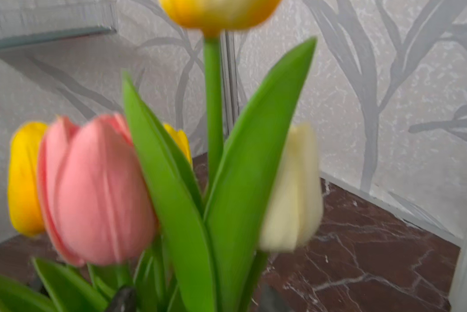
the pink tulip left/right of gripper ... left
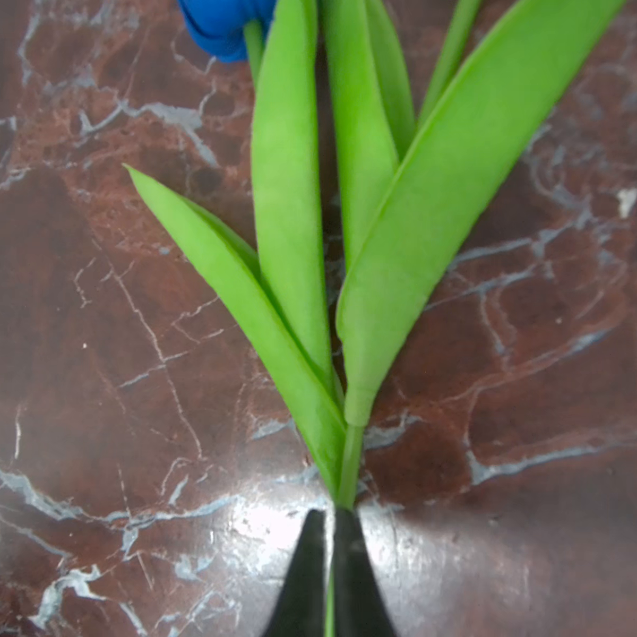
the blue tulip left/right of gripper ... left
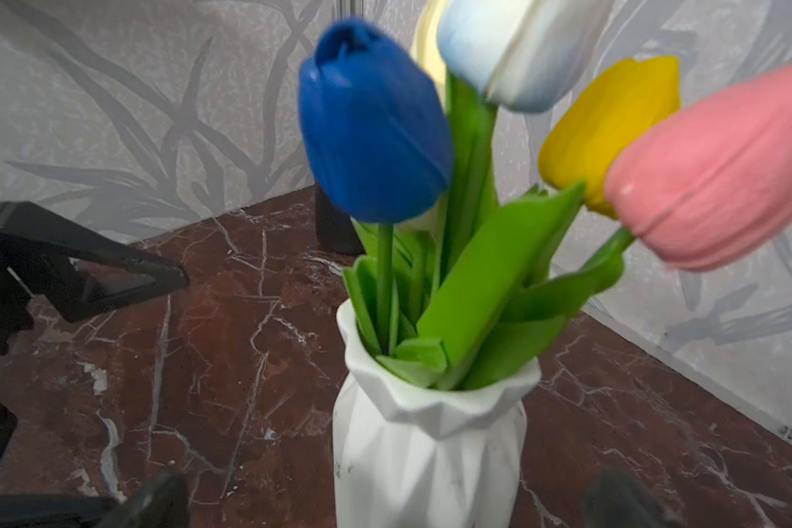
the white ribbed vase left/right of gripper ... right
